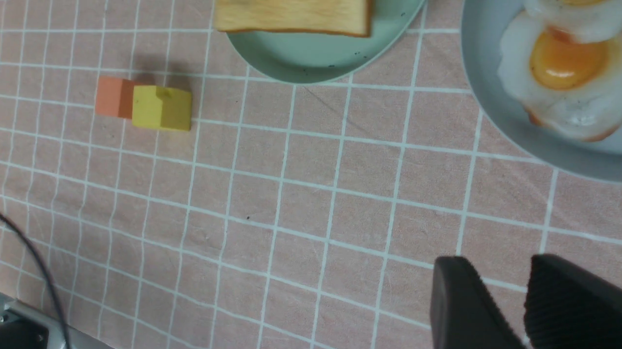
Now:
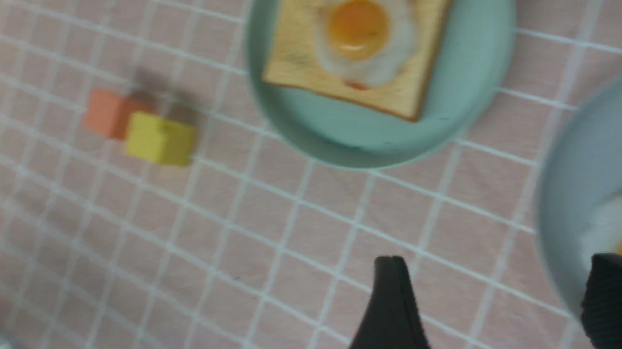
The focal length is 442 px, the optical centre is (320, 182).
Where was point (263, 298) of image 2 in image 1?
[274, 230]
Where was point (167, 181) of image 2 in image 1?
[176, 149]
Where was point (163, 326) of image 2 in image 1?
[194, 279]
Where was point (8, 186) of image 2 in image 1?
[48, 193]
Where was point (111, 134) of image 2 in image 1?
[119, 114]
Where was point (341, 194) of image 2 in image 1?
[324, 114]
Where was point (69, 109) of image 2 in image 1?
[87, 111]
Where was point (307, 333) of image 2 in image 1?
[318, 250]
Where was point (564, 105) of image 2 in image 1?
out of view
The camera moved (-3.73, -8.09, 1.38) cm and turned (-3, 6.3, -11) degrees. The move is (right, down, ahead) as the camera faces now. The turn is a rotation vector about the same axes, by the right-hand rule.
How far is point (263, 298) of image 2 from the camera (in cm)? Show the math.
Same point in image 1: (274, 230)
Lens distortion: small
With the camera's turn undone = (274, 230) rotated by (3, -6.3, 11) degrees = (218, 193)
Disparity in y = 193 − 298 = -105 px
Pixels from centre = 193 − 182 = 11 px
Depth = (focal length × move down − pixels from centre × move ahead) ÷ disparity = (442 × (-8.09) − 11 × 1.38) ÷ (-105) = (-3575.78 − 15.18) ÷ (-105) = -3590.96 ÷ (-105) = 34.2 cm
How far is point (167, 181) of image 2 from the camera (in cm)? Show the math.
Same point in image 1: (176, 149)
Lens distortion: small
With the camera's turn undone = (176, 149) rotated by (3, -6.3, 11) degrees = (131, 91)
Disparity in y = 91 − 181 = -90 px
Pixels from centre = 91 − 182 = -91 px
Depth = (focal length × move down − pixels from centre × move ahead) ÷ disparity = (442 × (-8.09) − (-91) × 1.38) ÷ (-90) = (-3575.78 − (-125.58)) ÷ (-90) = -3450.2 ÷ (-90) = 38.3 cm
